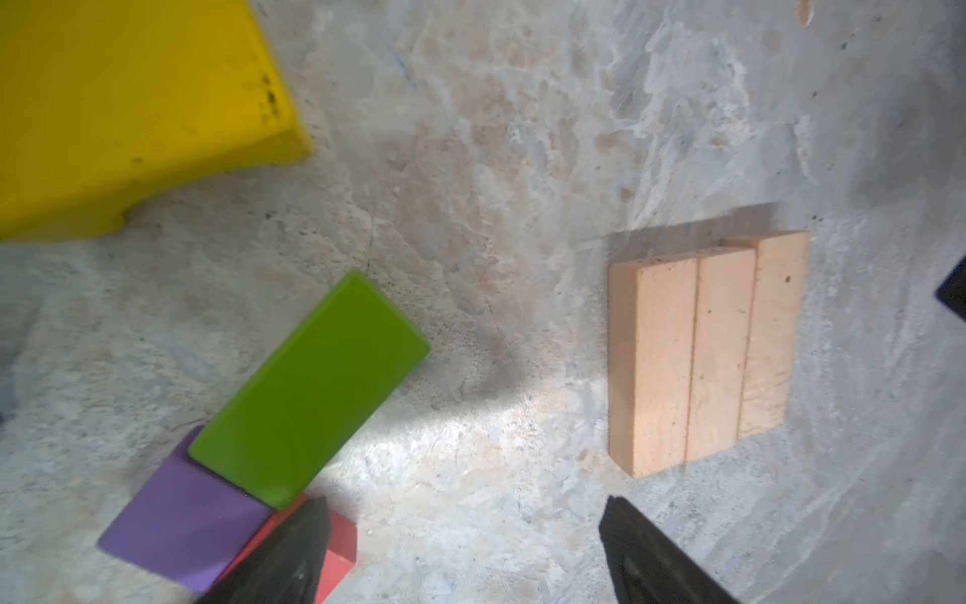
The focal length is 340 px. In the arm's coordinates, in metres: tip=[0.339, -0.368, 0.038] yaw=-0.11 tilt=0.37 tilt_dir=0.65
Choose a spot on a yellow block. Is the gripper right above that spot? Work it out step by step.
Yellow block: at (146, 97)
Where the gripper would land: (441, 457)
Error right in the image ~ -0.056 m
Error up in the image ~ 0.092 m
Image right, in the arm's axes = (cos(yaw), sin(yaw)) = (cos(-0.11), sin(-0.11)) = (0.994, -0.110)
Image up, in the arm's axes = (-sin(yaw), cos(yaw)) = (0.110, 0.994)
Move = error right * image right + error up * image up = -0.056 * (0.994, -0.110) + 0.092 * (0.110, 0.994) = (-0.046, 0.098) m
Goal = tip + move = (0.339, -0.368) + (-0.046, 0.098) = (0.293, -0.270) m
Length of the move = sqrt((-0.046)**2 + 0.098**2) = 0.108 m
Lined up (within 0.02 m)? 0.108 >= 0.02, so no
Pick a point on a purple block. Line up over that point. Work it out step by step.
Purple block: at (189, 521)
Where the gripper would land: (441, 457)
Error right in the image ~ -0.071 m
Error up in the image ~ 0.003 m
Image right, in the arm's axes = (cos(yaw), sin(yaw)) = (cos(-0.11), sin(-0.11)) = (0.994, -0.110)
Image up, in the arm's axes = (-sin(yaw), cos(yaw)) = (0.110, 0.994)
Move = error right * image right + error up * image up = -0.071 * (0.994, -0.110) + 0.003 * (0.110, 0.994) = (-0.070, 0.011) m
Goal = tip + move = (0.339, -0.368) + (-0.070, 0.011) = (0.269, -0.357) m
Length of the move = sqrt((-0.070)**2 + 0.011**2) = 0.071 m
Already lined up (within 0.02 m)? 0.071 >= 0.02, so no
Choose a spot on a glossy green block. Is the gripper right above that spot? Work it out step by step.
Glossy green block: at (357, 347)
Where the gripper would land: (441, 457)
Error right in the image ~ -0.026 m
Error up in the image ~ 0.045 m
Image right, in the arm's axes = (cos(yaw), sin(yaw)) = (cos(-0.11), sin(-0.11)) = (0.994, -0.110)
Image up, in the arm's axes = (-sin(yaw), cos(yaw)) = (0.110, 0.994)
Move = error right * image right + error up * image up = -0.026 * (0.994, -0.110) + 0.045 * (0.110, 0.994) = (-0.021, 0.048) m
Goal = tip + move = (0.339, -0.368) + (-0.021, 0.048) = (0.318, -0.320) m
Length of the move = sqrt((-0.021)**2 + 0.048**2) = 0.052 m
Lined up (within 0.02 m)? 0.052 >= 0.02, so no
